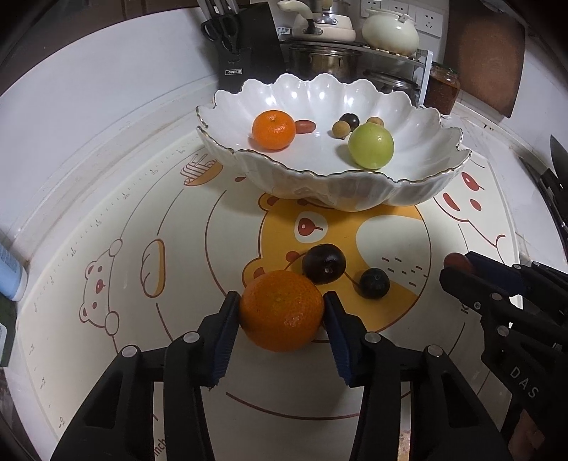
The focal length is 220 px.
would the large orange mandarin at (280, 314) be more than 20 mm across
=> yes
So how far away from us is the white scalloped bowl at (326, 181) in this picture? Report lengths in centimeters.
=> 11.4 cm
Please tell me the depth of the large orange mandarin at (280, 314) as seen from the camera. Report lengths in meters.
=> 0.097 m
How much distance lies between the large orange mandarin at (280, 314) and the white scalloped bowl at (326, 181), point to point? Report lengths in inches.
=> 2.9 in
